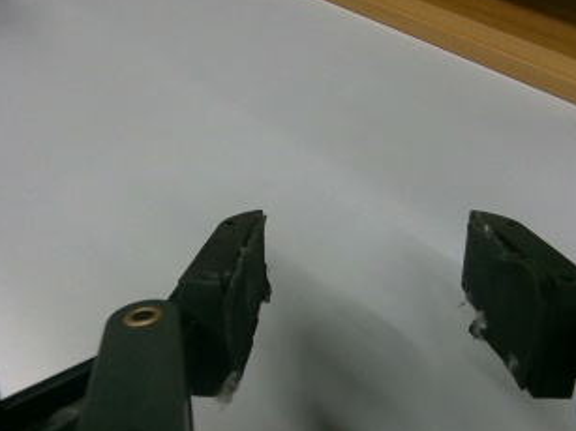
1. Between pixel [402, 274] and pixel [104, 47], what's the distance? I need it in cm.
~18.9 centimeters
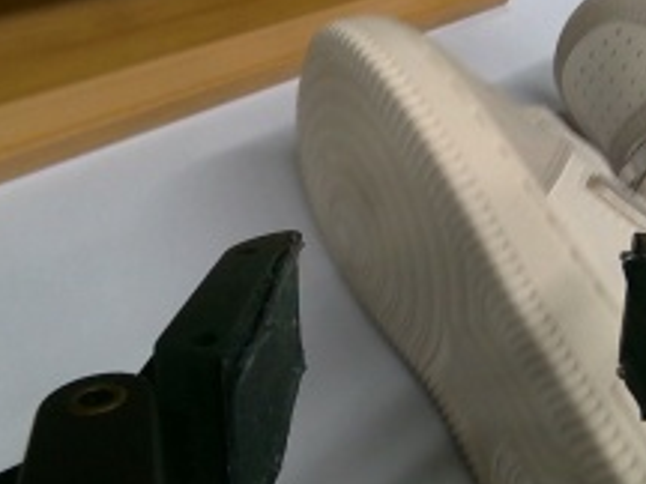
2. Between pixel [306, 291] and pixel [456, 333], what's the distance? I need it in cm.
~6.0 centimeters
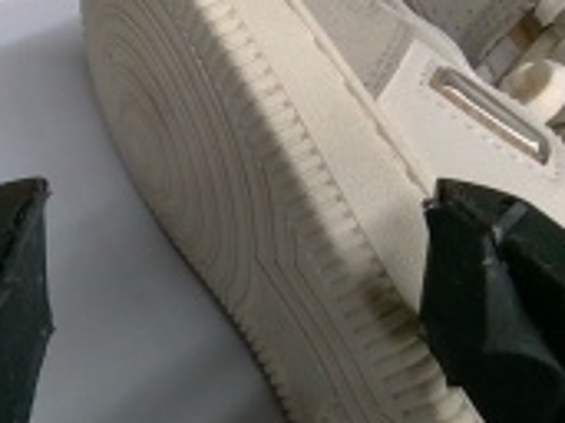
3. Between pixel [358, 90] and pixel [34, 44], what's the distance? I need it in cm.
~12.3 centimeters
